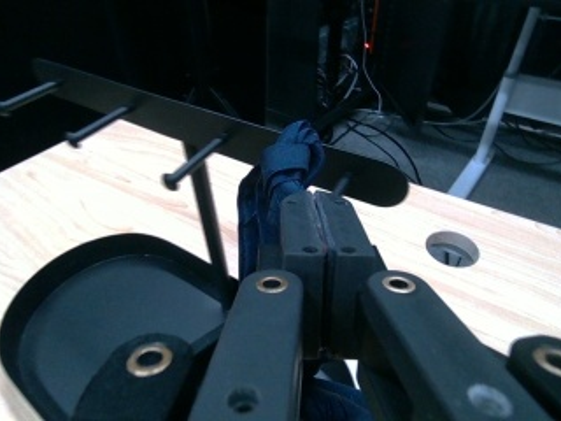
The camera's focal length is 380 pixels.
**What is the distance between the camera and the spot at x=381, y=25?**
1.62 metres

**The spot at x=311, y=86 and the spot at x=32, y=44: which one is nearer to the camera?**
the spot at x=32, y=44

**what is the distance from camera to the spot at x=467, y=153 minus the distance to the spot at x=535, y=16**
0.45 metres

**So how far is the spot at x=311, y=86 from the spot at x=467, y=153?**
0.73 metres

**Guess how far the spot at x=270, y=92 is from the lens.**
1.37 metres

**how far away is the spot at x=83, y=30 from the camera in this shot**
1.21 metres

